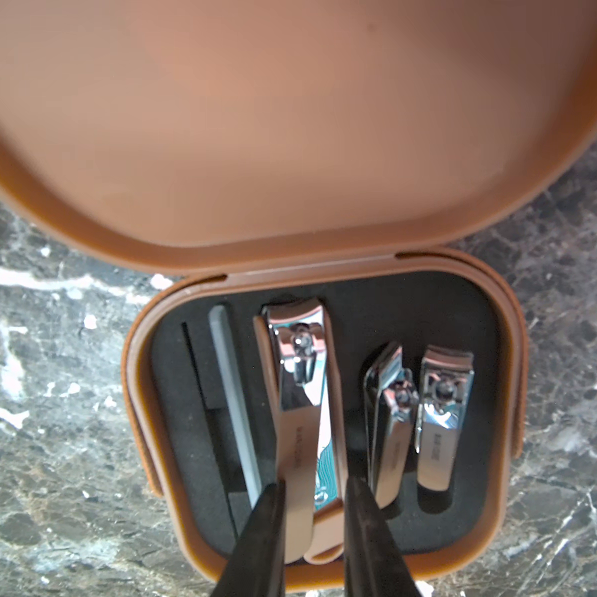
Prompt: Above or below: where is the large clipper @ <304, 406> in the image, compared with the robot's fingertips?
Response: The large clipper @ <304, 406> appears above the robot's fingertips in the image.

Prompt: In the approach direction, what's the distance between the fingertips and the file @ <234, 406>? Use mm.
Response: Looks like 11 millimetres.

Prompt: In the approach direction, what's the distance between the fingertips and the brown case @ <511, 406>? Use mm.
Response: Close to 12 millimetres.

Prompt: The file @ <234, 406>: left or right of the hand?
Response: Should be left.

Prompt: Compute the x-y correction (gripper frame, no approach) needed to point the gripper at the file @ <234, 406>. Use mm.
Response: Shift 23 millimetres to the left and 22 millimetres up.

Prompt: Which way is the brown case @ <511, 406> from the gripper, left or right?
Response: Hmm, right.

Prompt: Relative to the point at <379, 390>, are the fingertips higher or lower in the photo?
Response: The fingertips are lower in the photo.

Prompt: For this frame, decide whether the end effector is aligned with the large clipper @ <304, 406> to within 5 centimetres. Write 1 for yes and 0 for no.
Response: 1

